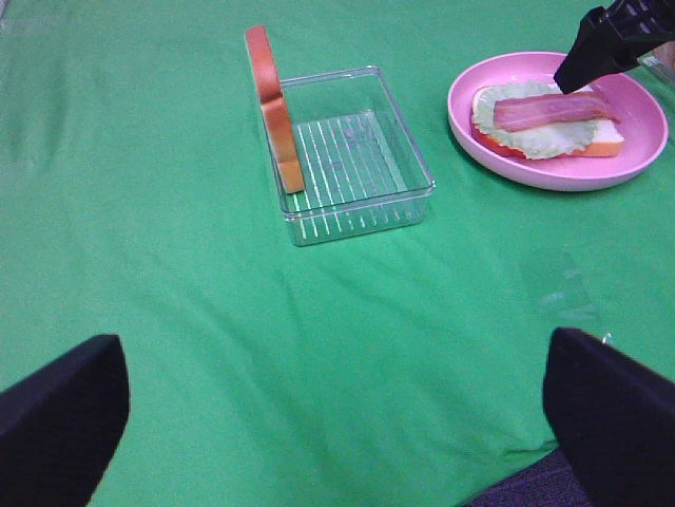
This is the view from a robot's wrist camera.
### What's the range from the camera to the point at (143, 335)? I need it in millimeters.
about 409 millimeters

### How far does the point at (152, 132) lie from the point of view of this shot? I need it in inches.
about 22.5 inches

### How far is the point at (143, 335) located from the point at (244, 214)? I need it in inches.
about 5.5 inches

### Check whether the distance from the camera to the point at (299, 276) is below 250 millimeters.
no

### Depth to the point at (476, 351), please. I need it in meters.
about 0.391 meters

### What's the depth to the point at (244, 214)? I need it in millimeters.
about 488 millimeters

